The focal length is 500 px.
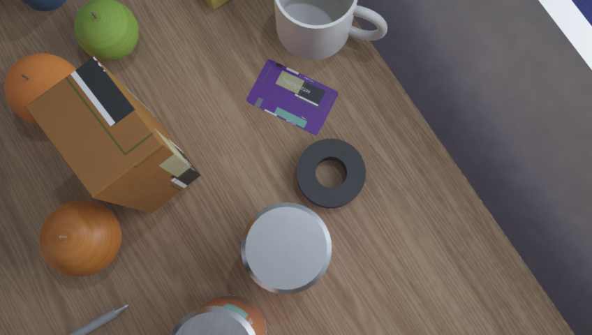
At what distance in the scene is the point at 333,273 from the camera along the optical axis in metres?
0.51

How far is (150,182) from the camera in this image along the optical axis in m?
0.43

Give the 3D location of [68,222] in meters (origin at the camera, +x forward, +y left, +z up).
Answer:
(0.451, 0.205, -0.049)

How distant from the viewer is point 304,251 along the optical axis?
40.4 cm

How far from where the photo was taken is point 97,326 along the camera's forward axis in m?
0.49

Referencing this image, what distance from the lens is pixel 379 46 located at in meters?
0.69

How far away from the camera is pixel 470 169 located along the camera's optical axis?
0.65 metres

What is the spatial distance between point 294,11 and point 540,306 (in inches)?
15.73

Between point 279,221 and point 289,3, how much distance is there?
0.27 meters

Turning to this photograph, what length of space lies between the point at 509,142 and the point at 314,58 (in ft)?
0.73

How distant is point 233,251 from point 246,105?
0.15m

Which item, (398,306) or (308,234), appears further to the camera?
(398,306)

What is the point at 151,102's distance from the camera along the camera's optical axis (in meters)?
0.54

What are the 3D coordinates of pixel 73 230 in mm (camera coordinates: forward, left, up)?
(449, 199, -57)

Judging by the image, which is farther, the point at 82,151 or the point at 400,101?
the point at 400,101

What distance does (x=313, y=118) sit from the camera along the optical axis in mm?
534

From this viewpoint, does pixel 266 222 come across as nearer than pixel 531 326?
Yes

